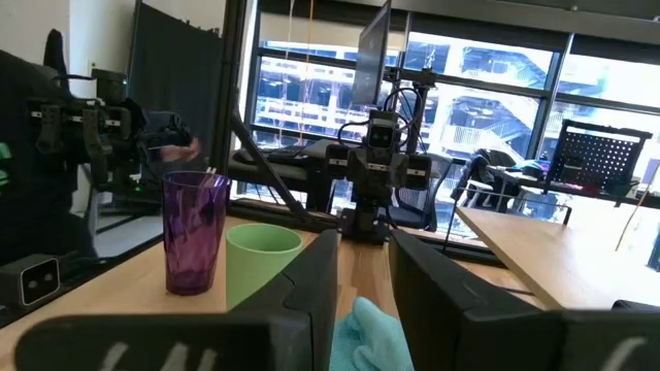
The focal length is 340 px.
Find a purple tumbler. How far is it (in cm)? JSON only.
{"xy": [196, 191], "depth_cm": 42.0}
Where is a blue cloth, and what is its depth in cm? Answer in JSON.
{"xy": [369, 346], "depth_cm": 36.4}
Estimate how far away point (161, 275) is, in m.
0.494
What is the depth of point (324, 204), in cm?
115.6
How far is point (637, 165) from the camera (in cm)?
221.8
